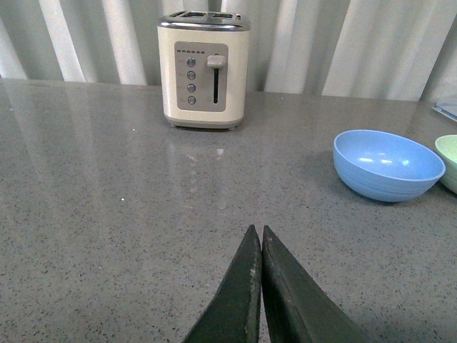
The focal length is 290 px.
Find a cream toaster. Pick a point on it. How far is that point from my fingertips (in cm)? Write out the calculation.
Where the fingertips would meet: pixel (253, 235), depth ≈ 10.2 cm
Cream toaster: pixel (203, 46), depth ≈ 43.3 cm
Forward = object depth - fingertip depth = 43.3 - 10.2 = 33.1 cm
Right of the fingertips ≈ -4.6 cm
Down from the fingertips ≈ -21.9 cm
Straight-line distance = √(forward² + right² + down²) = √(33.1² + (-4.6)² + (-21.9)²) = 40.0 cm
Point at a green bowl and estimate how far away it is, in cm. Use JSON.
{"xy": [446, 143], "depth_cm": 42.0}
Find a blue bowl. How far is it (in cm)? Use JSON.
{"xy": [384, 166], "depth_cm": 41.1}
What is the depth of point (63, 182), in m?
0.376
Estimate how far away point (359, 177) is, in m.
0.335
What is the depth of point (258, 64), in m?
0.737
